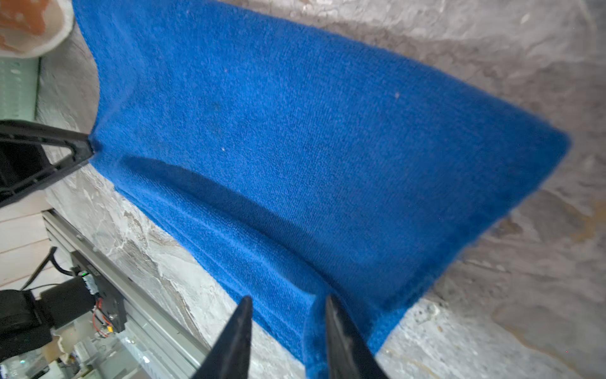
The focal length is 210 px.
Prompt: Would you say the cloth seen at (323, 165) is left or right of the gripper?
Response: right

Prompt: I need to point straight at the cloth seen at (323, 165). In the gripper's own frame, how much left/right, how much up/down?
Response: 17 mm right, 52 mm up

